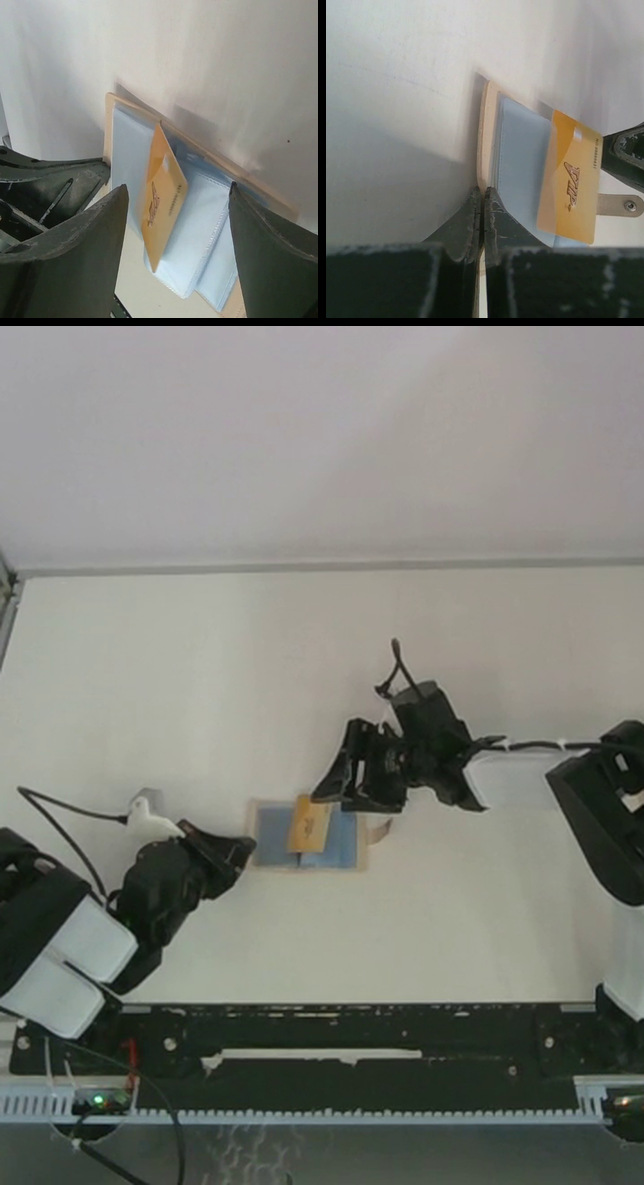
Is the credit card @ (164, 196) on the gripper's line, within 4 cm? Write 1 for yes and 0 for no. 1
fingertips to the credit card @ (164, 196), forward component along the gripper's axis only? About 0.7 cm
